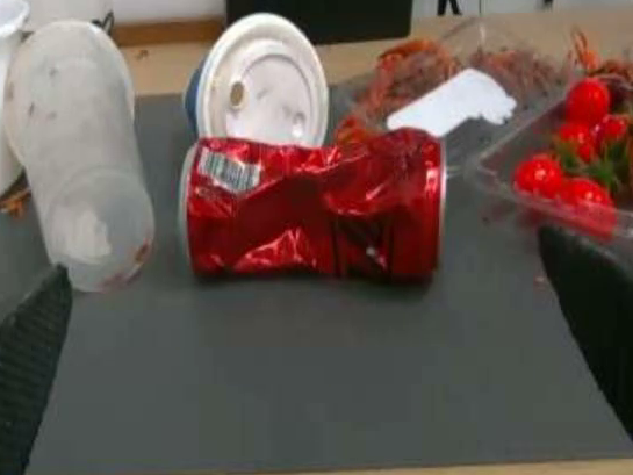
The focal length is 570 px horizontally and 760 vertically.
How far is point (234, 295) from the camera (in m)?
0.304
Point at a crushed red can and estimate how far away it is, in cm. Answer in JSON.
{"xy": [353, 209], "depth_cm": 28.6}
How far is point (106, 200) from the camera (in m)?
0.297
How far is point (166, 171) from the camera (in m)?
0.434
